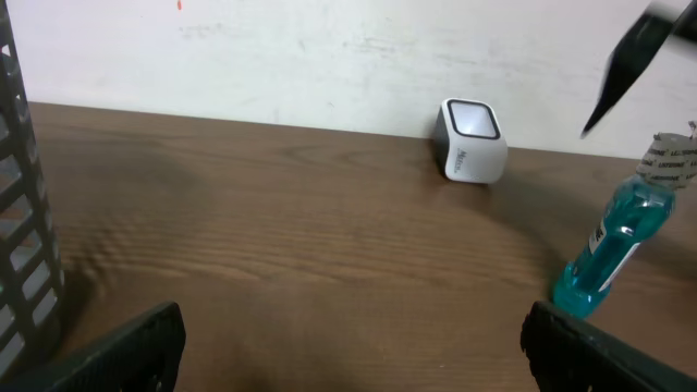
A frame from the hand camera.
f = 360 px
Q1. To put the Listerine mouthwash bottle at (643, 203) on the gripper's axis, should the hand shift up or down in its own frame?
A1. down

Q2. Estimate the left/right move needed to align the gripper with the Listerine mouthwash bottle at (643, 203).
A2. right 21.9 cm

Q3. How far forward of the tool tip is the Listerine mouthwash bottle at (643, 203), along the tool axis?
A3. 16.3 cm

